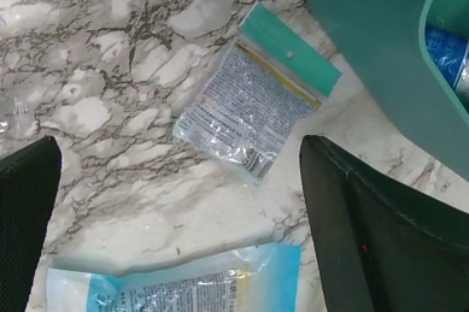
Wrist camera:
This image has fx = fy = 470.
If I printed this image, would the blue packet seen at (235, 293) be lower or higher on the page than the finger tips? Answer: lower
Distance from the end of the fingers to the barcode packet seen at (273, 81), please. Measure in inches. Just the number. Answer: 6.1
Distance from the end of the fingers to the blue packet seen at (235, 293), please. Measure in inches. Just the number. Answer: 8.5
